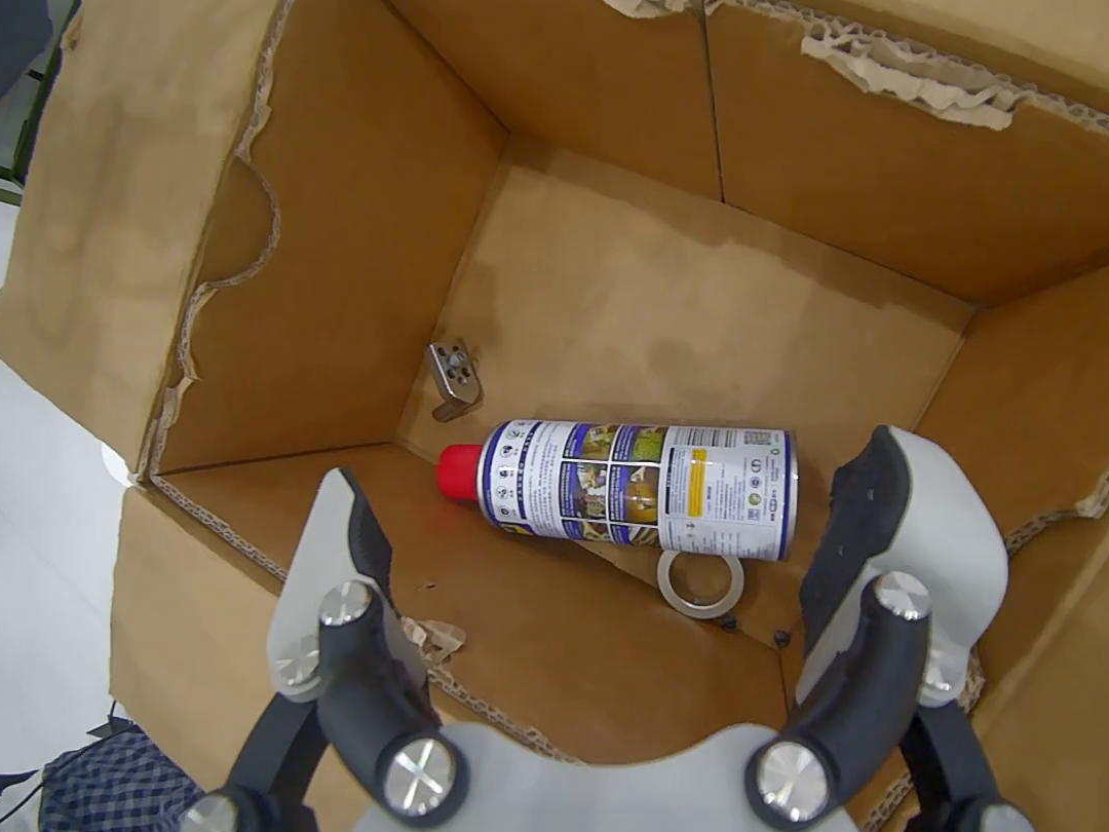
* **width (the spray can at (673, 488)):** 5.8 centimeters
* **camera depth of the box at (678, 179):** 26.3 centimeters
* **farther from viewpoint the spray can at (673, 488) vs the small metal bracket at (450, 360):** the small metal bracket
